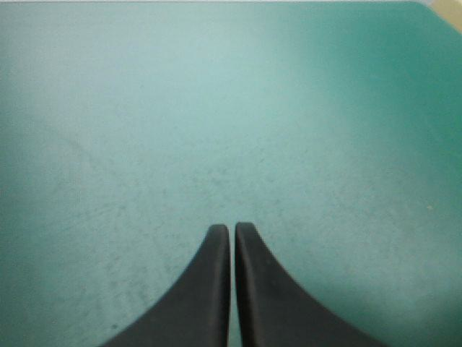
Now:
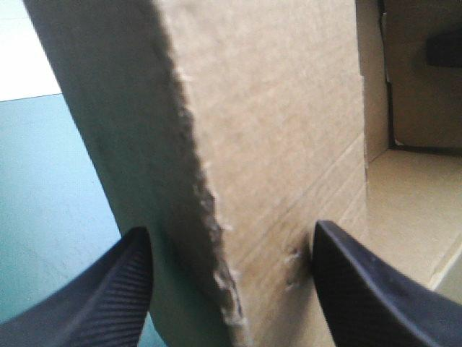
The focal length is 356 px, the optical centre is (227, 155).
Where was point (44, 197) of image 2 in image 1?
[90, 93]
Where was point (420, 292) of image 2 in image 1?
on the gripper
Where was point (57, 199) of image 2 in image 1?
[104, 96]
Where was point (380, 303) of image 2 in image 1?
on the gripper
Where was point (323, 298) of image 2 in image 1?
on the gripper
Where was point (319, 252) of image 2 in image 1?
on the gripper
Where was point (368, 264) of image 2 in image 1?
on the gripper
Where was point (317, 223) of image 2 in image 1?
on the gripper
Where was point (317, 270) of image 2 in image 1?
on the gripper
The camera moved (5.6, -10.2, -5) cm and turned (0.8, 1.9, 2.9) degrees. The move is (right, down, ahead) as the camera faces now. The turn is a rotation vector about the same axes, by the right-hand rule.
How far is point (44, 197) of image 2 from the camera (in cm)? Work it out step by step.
Match in image 1: (90, 93)
Lens distortion: small
Without the rotation = (90, 93) rotated by (-0.8, -1.9, -2.9) degrees = (74, 105)
Disparity in y = 105 − 197 = -92 px
Pixels from centre = 105 − 155 = -50 px
Depth = (focal length × move down − pixels from centre × move ahead) / disparity = (356 × (-10.2) − (-50) × (-5)) / (-92) = (-3631.2 − 250) / (-92) = -3881.2 / (-92) = 42.2 cm
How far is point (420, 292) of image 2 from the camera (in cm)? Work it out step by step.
Match in image 1: it moves with the camera, so can't triangulate
Depth ≈ 7.5 cm
